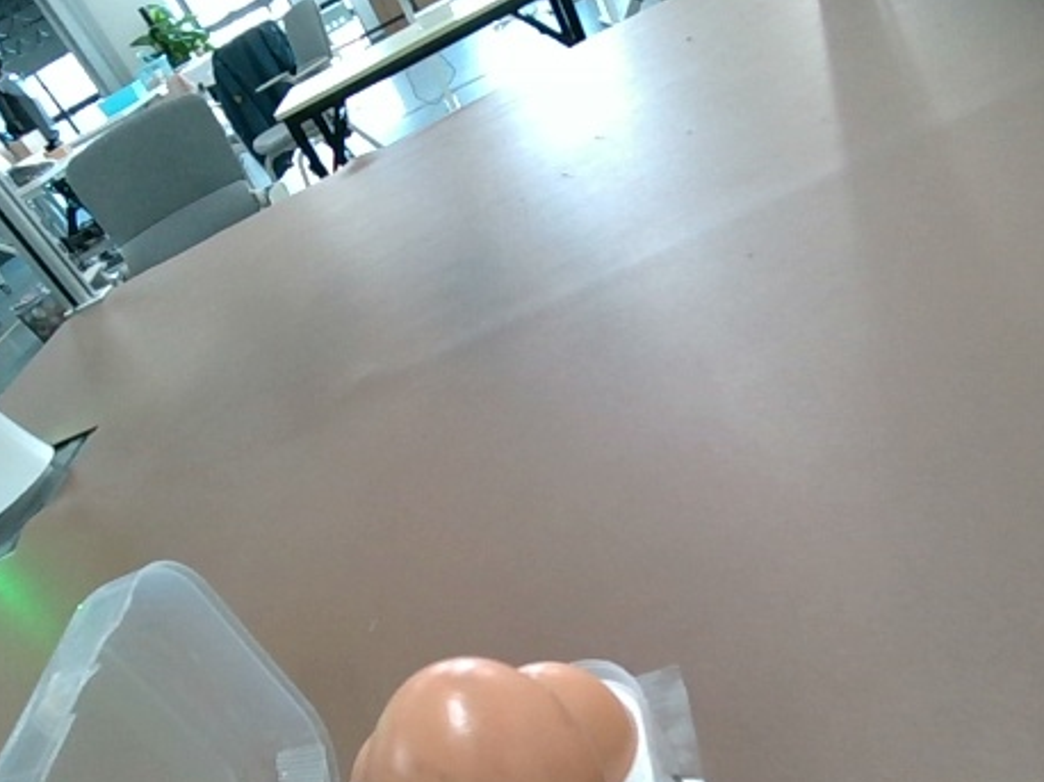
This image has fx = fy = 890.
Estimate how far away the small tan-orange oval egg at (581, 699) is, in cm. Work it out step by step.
Real size ≈ 3.7 cm
Endpoints: (553, 661), (631, 768)
Apparent size = √((631 − 553)² + (768 − 661)²) = 132 px
Depth = focal length × real size ÷ apparent size = 890 × 3.7 ÷ 132 = 24.9 cm
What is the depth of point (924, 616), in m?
0.277
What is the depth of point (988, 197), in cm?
45.2
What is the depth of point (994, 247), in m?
0.415
